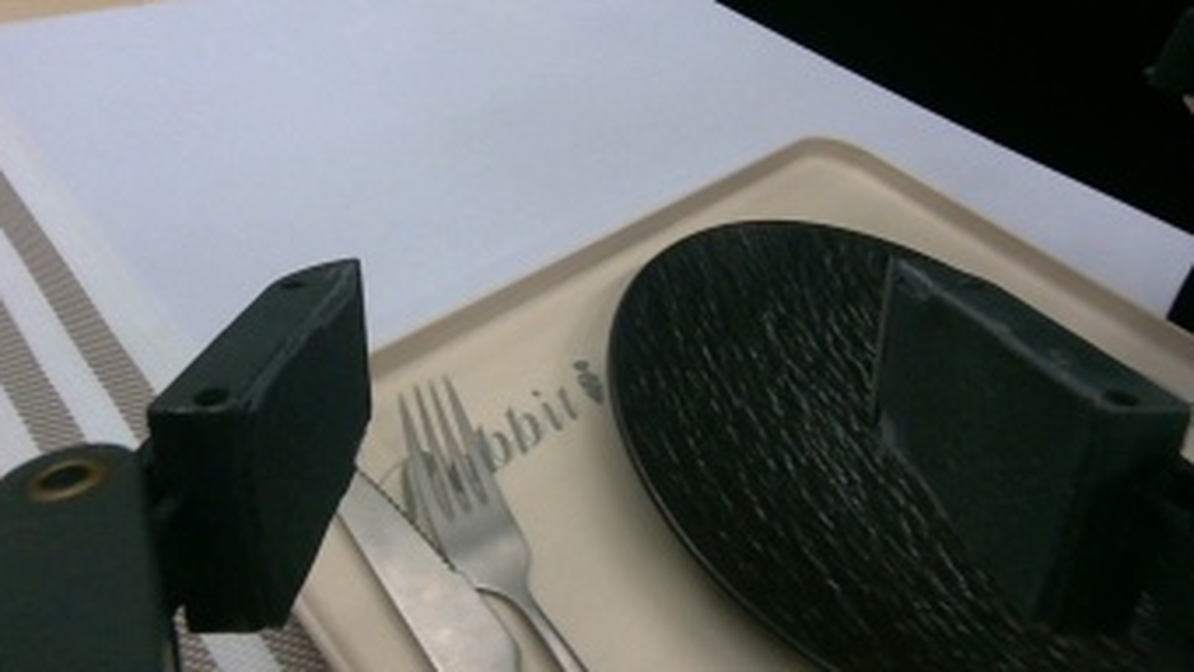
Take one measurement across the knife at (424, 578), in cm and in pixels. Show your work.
Actual size ≈ 1.7 cm
Edges: (392, 601), (444, 565)
Apparent size = sqrt((444 - 392)^2 + (601 - 565)^2) = 63 px
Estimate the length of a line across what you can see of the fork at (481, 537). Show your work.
Actual size ≈ 2.3 cm
Edges: (444, 554), (515, 523)
Apparent size = sqrt((515 - 444)^2 + (554 - 523)^2) = 77 px
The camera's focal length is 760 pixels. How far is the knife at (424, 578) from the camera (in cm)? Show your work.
Distance from the camera = focal length * actual size / apparent size = 760 * 1.7 / 63 = 20.5 cm
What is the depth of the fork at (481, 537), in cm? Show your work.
Distance from the camera = focal length * actual size / apparent size = 760 * 2.3 / 77 = 22.7 cm
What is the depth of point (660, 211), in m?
0.35
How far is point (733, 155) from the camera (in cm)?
43.9
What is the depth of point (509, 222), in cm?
34.9
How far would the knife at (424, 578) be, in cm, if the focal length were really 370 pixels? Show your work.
Distance from the camera = focal length * actual size / apparent size = 370 * 1.7 / 63 = 10.0 cm
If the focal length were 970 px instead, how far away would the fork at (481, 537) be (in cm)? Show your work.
Distance from the camera = focal length * actual size / apparent size = 970 * 2.3 / 77 = 29.0 cm
